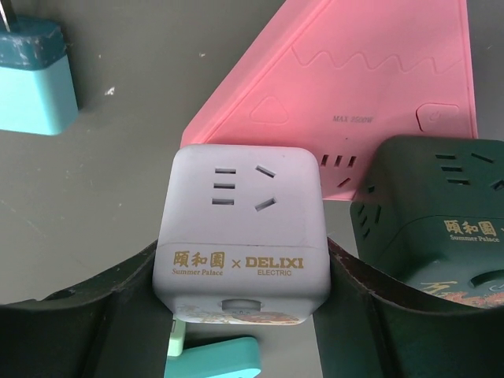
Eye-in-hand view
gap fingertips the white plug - 0.054 metres
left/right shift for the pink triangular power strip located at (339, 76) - 0.034 metres to the right
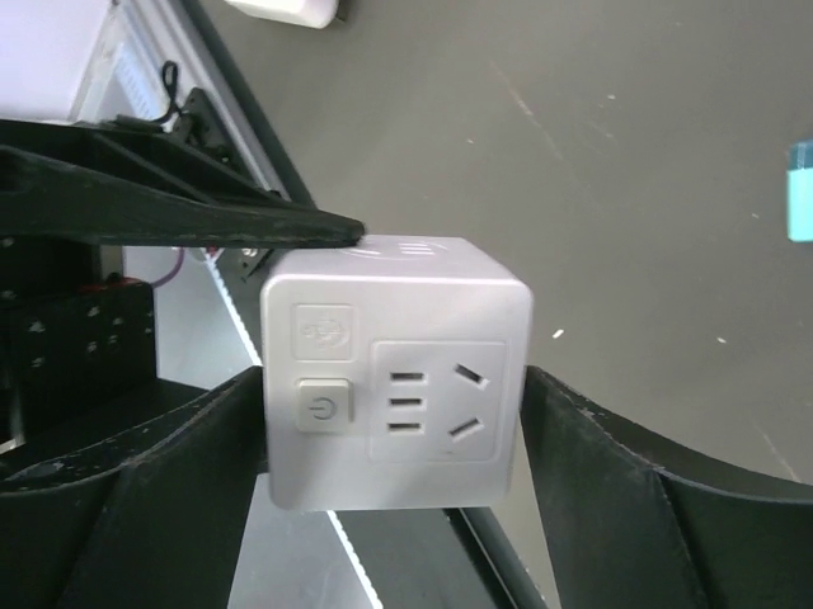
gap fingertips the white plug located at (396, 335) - 0.044 metres
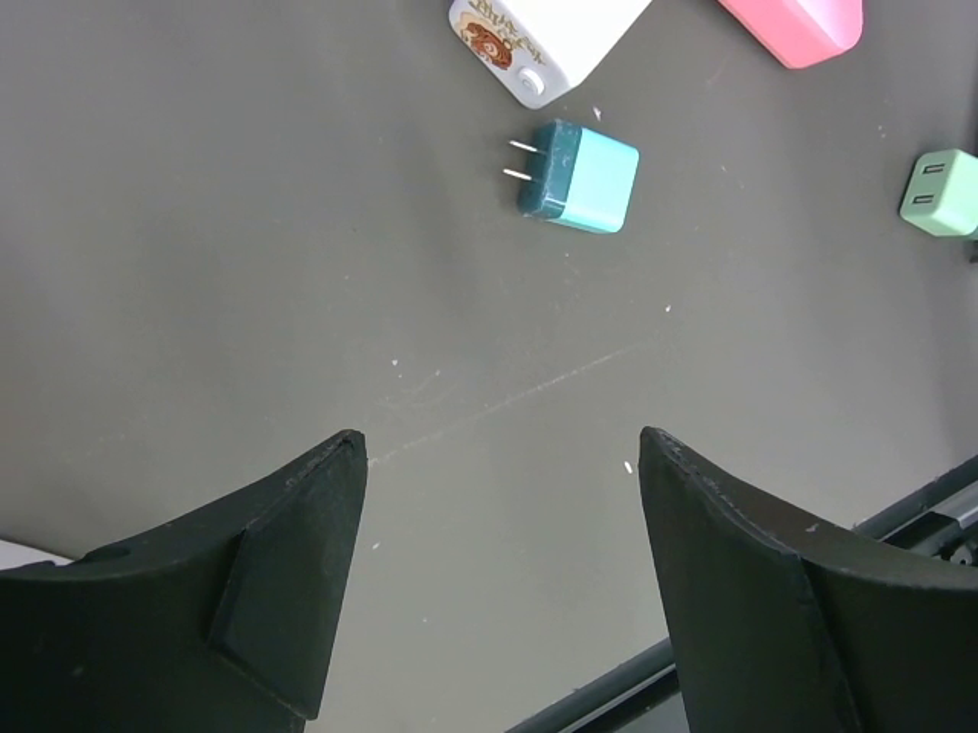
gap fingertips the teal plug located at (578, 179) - 0.159 metres
